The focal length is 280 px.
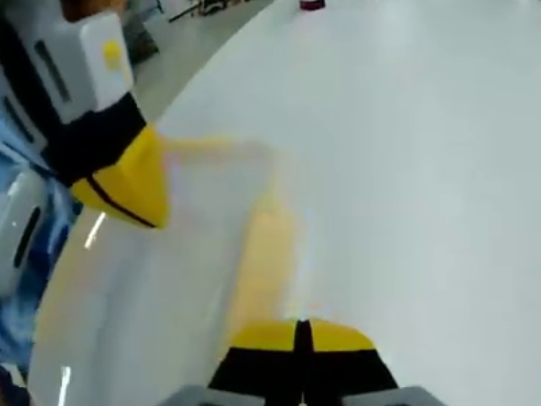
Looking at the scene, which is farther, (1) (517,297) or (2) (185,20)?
(2) (185,20)

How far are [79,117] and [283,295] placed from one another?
156 millimetres

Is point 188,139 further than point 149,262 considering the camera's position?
Yes

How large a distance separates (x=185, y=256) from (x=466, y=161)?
0.834ft

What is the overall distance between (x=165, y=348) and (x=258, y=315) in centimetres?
7.7

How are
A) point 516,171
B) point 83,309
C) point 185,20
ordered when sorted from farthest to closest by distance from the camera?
point 185,20, point 83,309, point 516,171

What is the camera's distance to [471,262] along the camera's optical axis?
152 mm

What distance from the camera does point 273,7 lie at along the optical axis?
0.73 metres

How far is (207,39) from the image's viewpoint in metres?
3.14

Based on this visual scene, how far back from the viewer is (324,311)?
0.17 m

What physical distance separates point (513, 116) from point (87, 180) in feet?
1.23

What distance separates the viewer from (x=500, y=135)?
0.681 feet

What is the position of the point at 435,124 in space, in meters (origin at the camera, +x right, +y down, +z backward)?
(0.163, -0.079, -0.240)

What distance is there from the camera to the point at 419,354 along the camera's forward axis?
0.429 ft

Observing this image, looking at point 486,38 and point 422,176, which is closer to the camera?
point 422,176

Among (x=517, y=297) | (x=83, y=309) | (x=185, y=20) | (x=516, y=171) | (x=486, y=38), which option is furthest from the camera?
(x=185, y=20)

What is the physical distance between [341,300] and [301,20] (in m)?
0.62

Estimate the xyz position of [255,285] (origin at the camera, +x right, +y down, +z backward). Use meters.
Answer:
(-0.011, 0.057, -0.191)

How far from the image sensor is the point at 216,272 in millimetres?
207

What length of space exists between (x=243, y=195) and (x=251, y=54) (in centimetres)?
34.9

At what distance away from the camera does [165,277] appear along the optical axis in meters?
0.22

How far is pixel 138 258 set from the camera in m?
0.24

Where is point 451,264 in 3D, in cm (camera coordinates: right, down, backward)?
(11.9, 4.2, -15.7)
